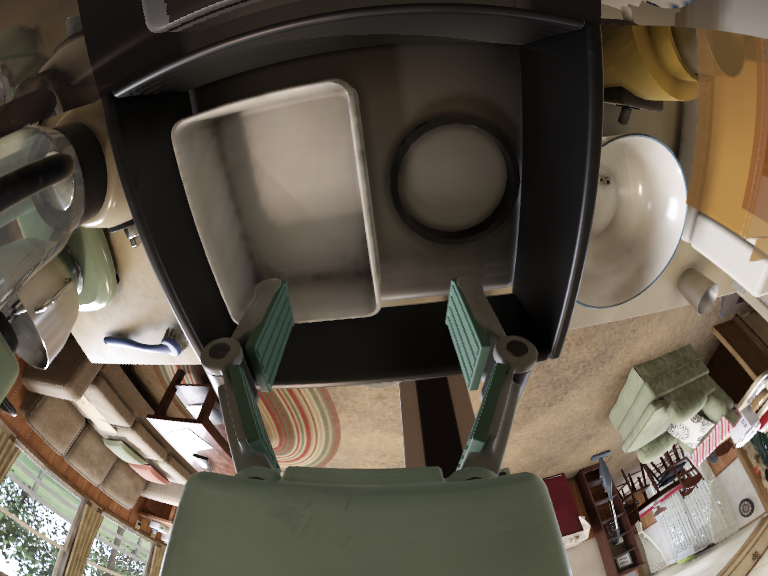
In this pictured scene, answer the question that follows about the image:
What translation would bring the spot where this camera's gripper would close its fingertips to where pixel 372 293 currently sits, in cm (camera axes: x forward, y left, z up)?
(9.9, 0.2, 0.6)

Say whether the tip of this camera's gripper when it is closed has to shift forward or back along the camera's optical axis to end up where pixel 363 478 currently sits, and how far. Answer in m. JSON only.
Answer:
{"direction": "back", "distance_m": 0.081}

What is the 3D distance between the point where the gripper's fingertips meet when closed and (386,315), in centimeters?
12.7

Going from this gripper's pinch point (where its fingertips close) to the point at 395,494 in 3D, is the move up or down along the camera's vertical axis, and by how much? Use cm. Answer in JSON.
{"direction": "down", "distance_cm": 2.5}

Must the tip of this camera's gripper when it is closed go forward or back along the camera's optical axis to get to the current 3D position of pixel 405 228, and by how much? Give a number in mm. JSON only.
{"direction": "forward", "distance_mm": 112}

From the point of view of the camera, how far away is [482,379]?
117mm

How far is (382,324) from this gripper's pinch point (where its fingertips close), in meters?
0.118

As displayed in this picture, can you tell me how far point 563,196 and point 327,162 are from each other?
159mm

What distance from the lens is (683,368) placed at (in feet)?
5.824

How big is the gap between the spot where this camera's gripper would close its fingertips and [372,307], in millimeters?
85

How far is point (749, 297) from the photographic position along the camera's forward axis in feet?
2.317

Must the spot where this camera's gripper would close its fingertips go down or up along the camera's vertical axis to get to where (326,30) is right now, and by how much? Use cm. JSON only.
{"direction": "up", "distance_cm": 12.8}

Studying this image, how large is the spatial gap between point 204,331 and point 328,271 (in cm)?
11.1

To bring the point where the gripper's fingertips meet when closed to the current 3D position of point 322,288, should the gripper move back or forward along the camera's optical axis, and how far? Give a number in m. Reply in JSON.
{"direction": "forward", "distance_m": 0.115}

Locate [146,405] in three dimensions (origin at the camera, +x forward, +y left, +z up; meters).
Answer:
(1.839, 1.768, -0.875)

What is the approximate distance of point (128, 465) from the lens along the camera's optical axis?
6.211ft

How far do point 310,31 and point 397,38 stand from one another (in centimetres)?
6.3

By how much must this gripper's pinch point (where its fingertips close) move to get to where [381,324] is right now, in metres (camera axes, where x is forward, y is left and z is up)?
(0.117, -0.004, -0.018)

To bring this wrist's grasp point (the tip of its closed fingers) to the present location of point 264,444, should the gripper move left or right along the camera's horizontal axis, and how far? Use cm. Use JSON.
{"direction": "left", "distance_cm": 2.5}

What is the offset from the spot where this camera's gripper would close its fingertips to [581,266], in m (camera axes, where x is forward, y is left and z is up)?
(0.030, -0.123, 0.023)
